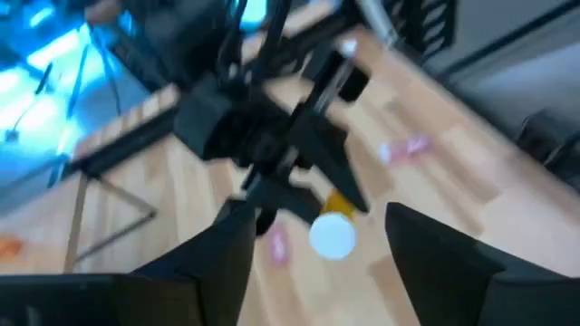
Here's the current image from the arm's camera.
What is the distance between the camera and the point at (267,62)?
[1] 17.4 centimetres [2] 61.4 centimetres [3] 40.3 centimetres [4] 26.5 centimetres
[2]
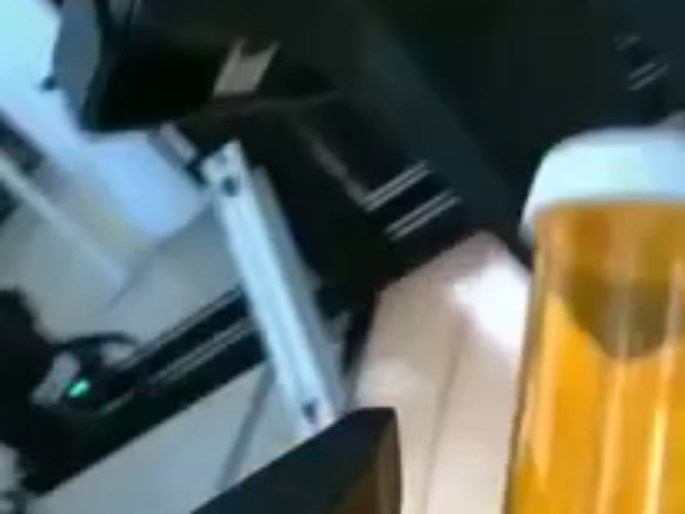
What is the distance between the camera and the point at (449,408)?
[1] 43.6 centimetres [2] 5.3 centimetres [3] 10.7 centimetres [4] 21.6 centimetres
[1]
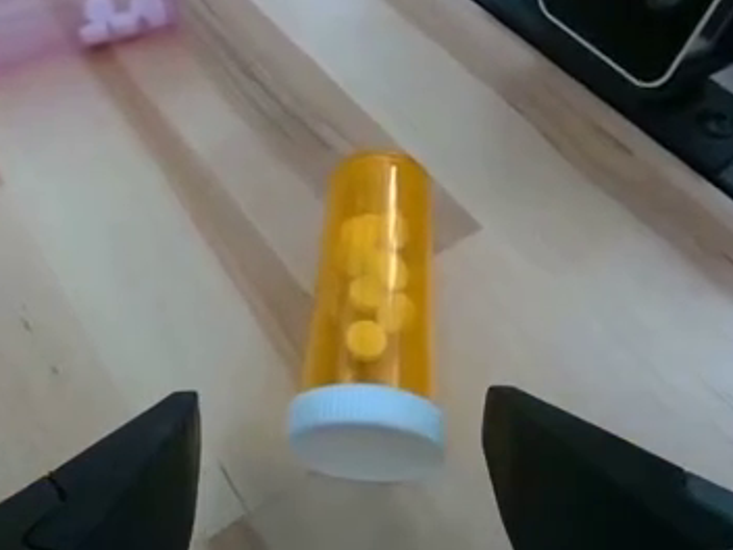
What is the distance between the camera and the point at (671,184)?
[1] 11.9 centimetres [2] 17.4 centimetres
[2]
